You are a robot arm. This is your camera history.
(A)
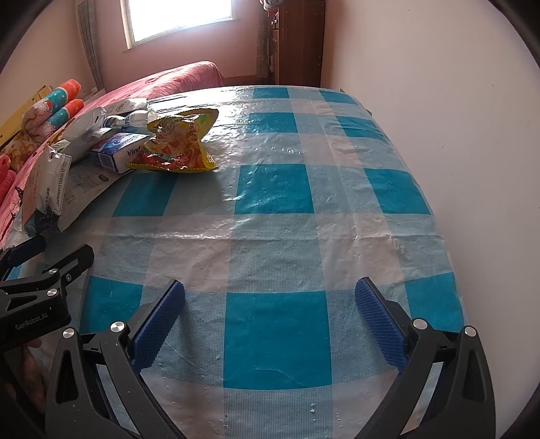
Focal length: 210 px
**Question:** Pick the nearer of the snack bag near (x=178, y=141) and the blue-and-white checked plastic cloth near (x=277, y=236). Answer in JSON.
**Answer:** {"answer": "blue-and-white checked plastic cloth"}

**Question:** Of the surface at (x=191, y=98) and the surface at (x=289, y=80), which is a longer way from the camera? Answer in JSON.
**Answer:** {"answer": "surface at (x=289, y=80)"}

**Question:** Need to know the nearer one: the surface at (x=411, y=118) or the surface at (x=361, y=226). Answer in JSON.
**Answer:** {"answer": "surface at (x=361, y=226)"}

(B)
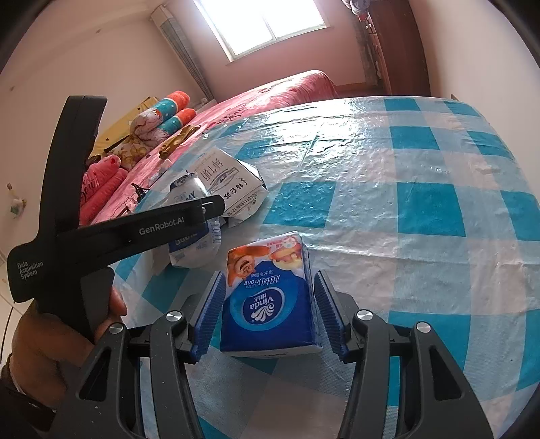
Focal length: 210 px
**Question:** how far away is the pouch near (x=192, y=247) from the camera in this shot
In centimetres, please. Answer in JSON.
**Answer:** {"answer_cm": 17.2}

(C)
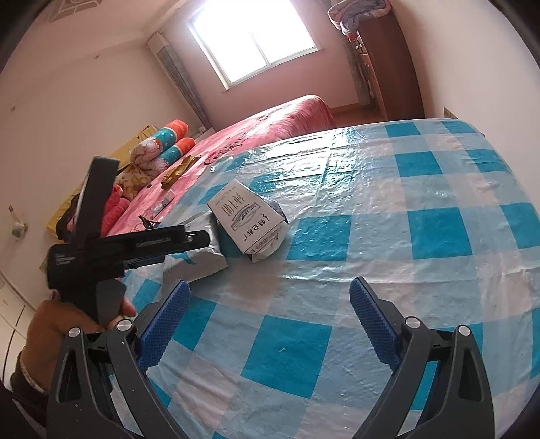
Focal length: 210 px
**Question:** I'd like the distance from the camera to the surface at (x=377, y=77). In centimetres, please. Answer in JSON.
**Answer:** {"answer_cm": 101.6}

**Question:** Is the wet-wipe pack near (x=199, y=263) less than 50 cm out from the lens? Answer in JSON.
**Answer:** {"answer": true}

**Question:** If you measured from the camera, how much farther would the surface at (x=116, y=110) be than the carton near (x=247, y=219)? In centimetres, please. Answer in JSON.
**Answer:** {"answer_cm": 160.6}

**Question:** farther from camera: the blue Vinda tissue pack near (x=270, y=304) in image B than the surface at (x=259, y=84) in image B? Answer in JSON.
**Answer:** {"answer": false}

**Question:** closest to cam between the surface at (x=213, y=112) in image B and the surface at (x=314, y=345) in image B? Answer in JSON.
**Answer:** {"answer": "surface at (x=314, y=345) in image B"}

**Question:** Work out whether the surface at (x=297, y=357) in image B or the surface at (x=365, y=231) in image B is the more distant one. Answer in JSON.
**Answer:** {"answer": "surface at (x=365, y=231) in image B"}

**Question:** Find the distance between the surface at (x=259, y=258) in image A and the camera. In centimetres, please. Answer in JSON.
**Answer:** {"answer_cm": 12.6}

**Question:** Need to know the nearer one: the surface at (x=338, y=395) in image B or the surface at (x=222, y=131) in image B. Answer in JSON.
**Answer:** {"answer": "surface at (x=338, y=395) in image B"}

